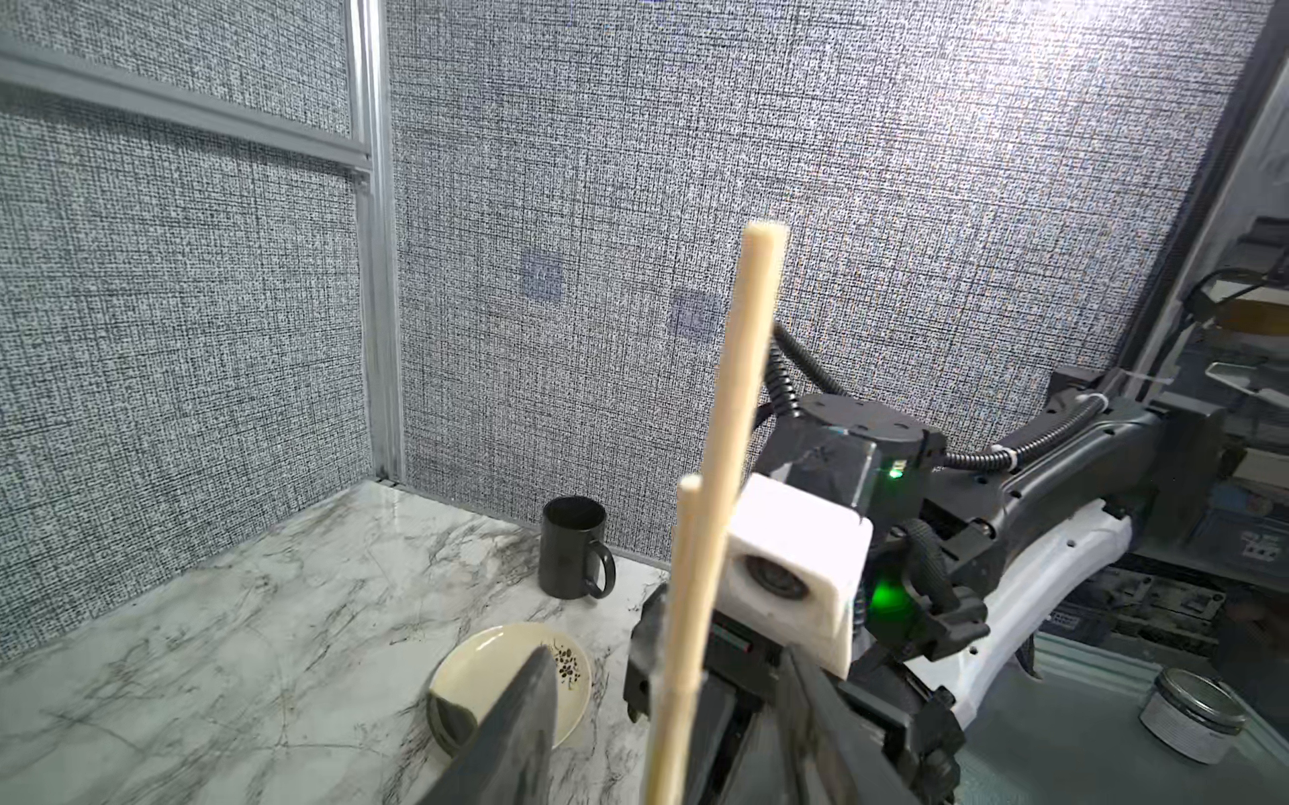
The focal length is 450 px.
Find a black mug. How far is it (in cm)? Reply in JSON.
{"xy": [575, 549], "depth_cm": 54.2}
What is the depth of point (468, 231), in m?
0.667
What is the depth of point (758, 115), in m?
0.546
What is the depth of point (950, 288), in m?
0.546
